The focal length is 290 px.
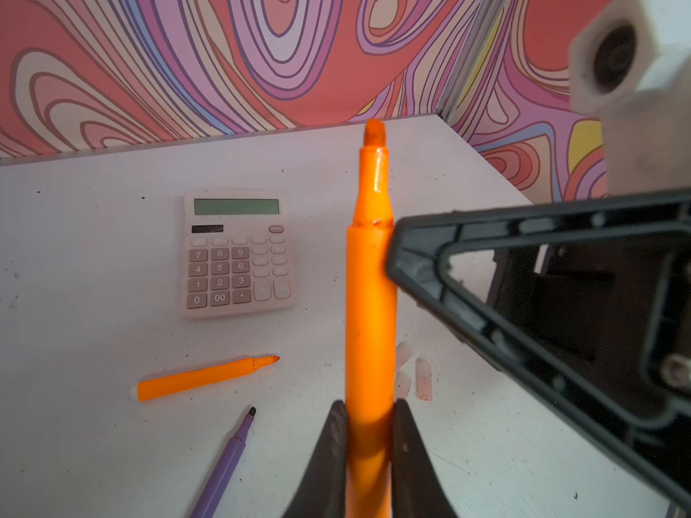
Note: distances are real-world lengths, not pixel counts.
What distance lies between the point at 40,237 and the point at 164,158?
169 millimetres

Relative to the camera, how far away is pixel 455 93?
728 mm

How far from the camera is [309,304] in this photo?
356mm

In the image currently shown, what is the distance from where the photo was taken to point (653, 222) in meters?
0.062

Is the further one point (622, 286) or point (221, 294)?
point (221, 294)

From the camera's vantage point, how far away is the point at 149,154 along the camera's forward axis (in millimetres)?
440

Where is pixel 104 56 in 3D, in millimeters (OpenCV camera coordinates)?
(-302, -239, 385)

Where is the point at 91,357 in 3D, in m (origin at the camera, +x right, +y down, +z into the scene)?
(-0.229, 0.084, 0.283)

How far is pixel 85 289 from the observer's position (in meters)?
0.316

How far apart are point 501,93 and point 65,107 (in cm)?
78.0

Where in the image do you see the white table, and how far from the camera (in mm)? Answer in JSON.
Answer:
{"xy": [61, 269], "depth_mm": 323}

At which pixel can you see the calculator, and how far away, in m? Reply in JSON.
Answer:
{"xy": [236, 254], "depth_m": 0.348}

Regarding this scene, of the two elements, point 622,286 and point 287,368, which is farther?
point 287,368

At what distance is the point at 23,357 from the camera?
0.901 feet

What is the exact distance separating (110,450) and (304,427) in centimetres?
15.3

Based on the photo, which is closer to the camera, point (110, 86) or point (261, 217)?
point (261, 217)

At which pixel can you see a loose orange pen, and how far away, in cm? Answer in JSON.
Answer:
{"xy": [205, 377], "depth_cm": 28.2}

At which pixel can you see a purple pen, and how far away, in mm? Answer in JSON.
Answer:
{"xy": [226, 462], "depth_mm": 250}

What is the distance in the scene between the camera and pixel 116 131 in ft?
1.468

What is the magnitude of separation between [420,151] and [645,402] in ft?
1.991

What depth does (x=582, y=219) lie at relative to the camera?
2.64 inches
